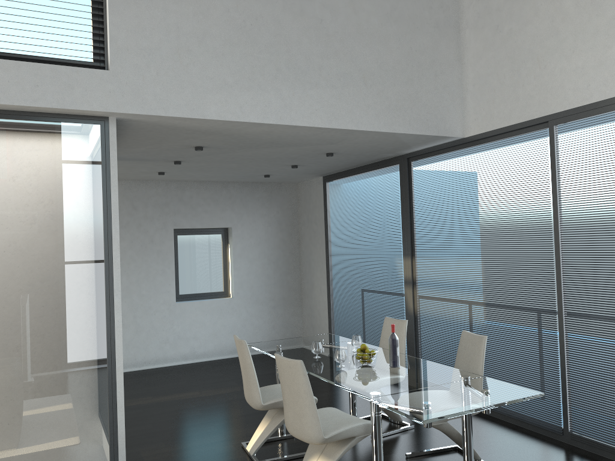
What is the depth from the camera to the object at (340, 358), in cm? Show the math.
Opposite edges: (341, 347), (339, 367)
Real size across the view ≈ 15.4 cm
Apparent size = √((341 − 339)² + (367 − 347)²) = 20 px
Focal length ≈ 530 px
Distance = focal length × real size ÷ apparent size = 530 × 15.4 ÷ 20 = 408.1 cm
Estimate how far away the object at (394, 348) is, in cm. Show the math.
Opposite edges: (393, 323), (394, 367)
Real size across the view ≈ 33.8 cm
Apparent size = √((394 − 393)² + (367 − 323)²) = 44 px
Distance = focal length × real size ÷ apparent size = 530 × 33.8 ÷ 44 = 407.1 cm
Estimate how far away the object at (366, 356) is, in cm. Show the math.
Opposite edges: (352, 356), (376, 357)
Real size across the view ≈ 18.5 cm
Apparent size = √((376 − 352)² + (357 − 356)²) = 24 px
Distance = focal length × real size ÷ apparent size = 530 × 18.5 ÷ 24 = 408.5 cm
